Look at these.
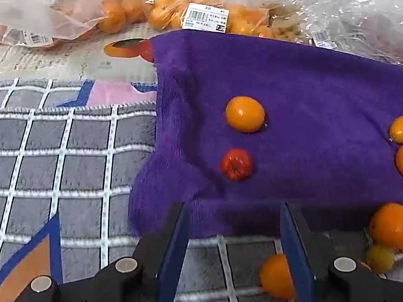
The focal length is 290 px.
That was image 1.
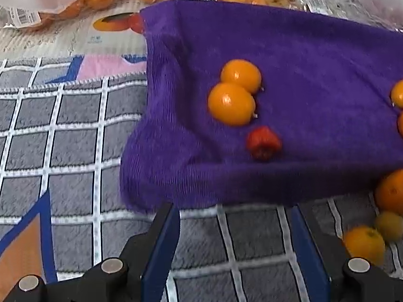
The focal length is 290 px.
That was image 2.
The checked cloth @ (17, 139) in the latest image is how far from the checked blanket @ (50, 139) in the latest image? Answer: about 0.033 m
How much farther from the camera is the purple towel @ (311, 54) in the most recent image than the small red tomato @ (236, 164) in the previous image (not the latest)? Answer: 0.101 m
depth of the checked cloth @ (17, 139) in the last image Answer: about 0.187 m
